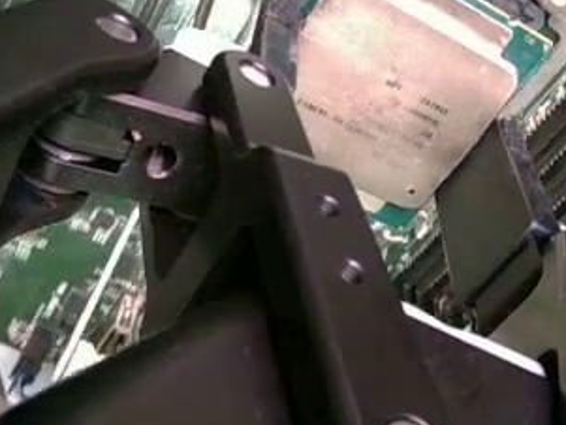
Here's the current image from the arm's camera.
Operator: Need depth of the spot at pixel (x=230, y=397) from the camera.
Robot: 7.0 cm
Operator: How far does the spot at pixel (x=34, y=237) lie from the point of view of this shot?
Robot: 20.8 cm
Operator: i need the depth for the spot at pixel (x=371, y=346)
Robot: 7.3 cm
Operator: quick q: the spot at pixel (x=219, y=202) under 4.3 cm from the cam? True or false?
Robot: False
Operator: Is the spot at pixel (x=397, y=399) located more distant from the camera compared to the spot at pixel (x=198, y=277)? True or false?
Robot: False
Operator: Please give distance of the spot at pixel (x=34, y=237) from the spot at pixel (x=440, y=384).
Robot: 15.1 cm
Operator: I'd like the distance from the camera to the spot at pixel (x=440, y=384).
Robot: 8.3 cm
